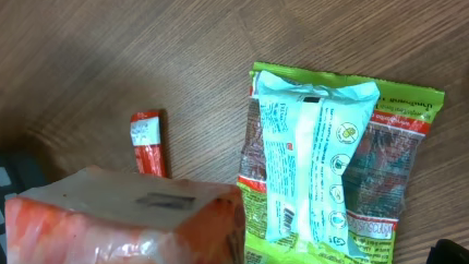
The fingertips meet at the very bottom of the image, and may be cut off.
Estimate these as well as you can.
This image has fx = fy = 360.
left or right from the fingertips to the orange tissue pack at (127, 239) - left
